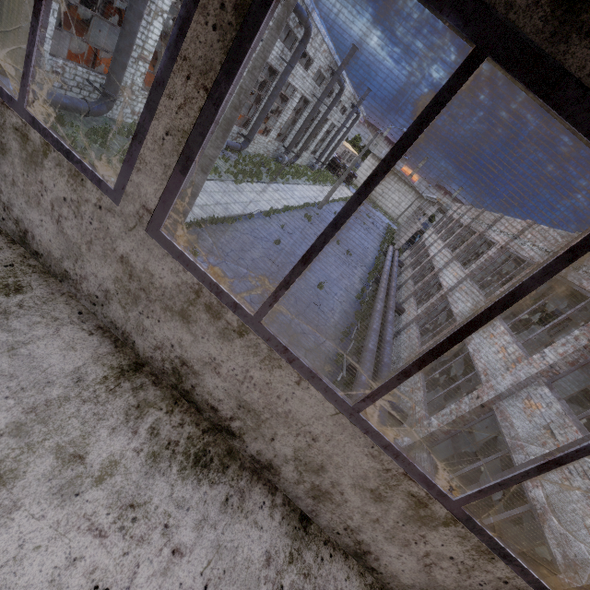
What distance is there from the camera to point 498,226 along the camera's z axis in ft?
56.0

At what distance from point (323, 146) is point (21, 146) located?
49775 millimetres

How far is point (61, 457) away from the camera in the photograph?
140cm

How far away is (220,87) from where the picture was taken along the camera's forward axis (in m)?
1.26

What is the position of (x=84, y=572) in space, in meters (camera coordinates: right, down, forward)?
(-0.86, 1.13, 1.20)

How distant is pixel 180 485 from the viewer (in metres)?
1.62

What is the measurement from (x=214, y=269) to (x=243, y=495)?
34.4 feet

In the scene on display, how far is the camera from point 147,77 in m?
18.5

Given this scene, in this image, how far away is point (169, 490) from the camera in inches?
61.7

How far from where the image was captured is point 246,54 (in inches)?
46.7

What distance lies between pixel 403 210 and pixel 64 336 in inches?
2971

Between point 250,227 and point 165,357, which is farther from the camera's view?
point 250,227

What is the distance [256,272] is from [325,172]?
47.7m

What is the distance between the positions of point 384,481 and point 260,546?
0.78m

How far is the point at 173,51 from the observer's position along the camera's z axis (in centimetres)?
128

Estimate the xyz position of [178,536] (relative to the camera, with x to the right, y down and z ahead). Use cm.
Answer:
(-58, 120, 146)

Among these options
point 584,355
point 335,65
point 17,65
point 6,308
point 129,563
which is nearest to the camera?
point 129,563

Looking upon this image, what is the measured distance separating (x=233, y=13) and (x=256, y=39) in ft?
0.40

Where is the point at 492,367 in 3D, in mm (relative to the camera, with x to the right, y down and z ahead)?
(5855, 2143, 8734)

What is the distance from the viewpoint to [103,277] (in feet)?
6.09

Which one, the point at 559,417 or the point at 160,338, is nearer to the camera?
the point at 160,338

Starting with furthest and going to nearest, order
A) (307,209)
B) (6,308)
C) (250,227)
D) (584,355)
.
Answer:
(307,209)
(250,227)
(584,355)
(6,308)
